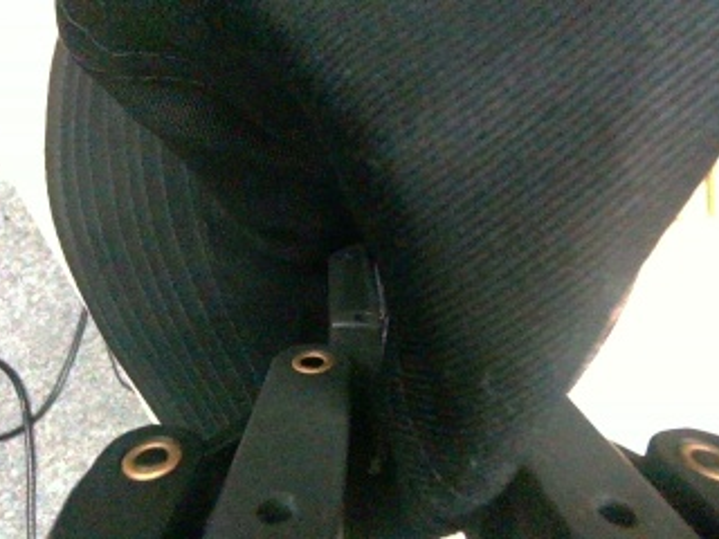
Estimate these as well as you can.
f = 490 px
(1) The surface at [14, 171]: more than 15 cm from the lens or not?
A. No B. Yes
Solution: B
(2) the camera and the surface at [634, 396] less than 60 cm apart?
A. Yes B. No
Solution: A
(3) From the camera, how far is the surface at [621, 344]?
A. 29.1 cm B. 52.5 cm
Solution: A
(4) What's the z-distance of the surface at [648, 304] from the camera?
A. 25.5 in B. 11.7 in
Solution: B
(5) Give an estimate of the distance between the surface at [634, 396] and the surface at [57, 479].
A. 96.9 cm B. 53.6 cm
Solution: A
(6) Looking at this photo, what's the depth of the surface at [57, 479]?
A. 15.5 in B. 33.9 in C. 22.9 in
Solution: B
